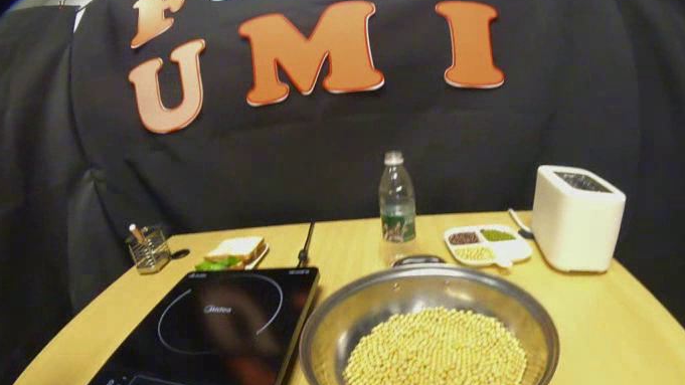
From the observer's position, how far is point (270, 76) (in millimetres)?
794

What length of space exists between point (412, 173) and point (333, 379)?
0.664 m

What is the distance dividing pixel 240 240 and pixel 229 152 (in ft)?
1.052

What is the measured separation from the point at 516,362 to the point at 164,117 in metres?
1.020

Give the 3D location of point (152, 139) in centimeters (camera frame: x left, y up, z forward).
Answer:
(56.9, 21.3, 84.8)

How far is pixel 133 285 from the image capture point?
602 mm

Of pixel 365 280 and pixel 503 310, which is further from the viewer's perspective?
pixel 365 280

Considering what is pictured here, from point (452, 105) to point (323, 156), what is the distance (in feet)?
1.217

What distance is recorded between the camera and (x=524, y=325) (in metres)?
0.291

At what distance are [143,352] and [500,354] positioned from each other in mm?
438

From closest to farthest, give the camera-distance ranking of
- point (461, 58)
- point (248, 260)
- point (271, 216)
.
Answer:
point (248, 260) → point (461, 58) → point (271, 216)

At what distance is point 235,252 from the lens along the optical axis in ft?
1.989

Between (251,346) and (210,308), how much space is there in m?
0.119

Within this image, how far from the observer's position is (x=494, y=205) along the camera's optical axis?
83.9 cm

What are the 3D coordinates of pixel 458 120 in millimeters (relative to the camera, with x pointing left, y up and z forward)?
(-296, 228, 797)

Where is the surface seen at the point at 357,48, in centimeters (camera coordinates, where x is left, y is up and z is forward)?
(-3.1, 42.8, 76.1)

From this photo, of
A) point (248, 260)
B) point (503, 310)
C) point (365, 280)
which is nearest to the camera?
point (503, 310)

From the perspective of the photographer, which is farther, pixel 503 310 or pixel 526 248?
pixel 526 248

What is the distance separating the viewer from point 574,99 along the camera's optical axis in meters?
0.702

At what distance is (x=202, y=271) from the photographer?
51.9 centimetres

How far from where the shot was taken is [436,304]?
0.379 metres

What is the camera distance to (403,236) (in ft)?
1.760

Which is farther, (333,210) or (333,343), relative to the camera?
(333,210)
